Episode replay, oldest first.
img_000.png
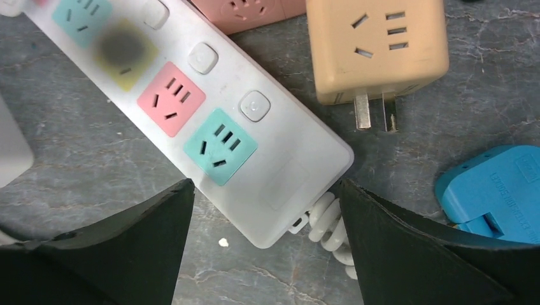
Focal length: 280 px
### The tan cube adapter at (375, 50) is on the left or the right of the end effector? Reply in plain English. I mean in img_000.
The lateral correction needed for the tan cube adapter at (375, 50) is to the right.

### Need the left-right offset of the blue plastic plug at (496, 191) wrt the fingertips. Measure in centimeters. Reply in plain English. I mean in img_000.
Relative to the jaws, the side-to-side position of the blue plastic plug at (496, 191) is 12.3 centimetres right.

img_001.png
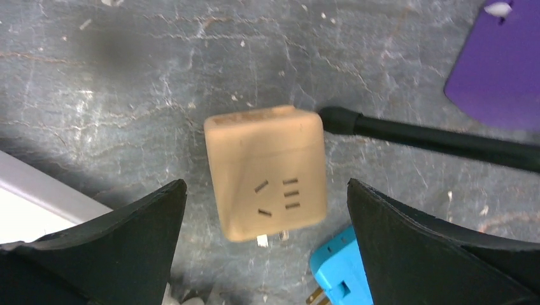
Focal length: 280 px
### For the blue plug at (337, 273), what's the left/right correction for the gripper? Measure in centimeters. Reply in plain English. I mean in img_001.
Seen from the wrist camera, the blue plug at (337, 273) is offset from the fingertips by 5.3 centimetres right.

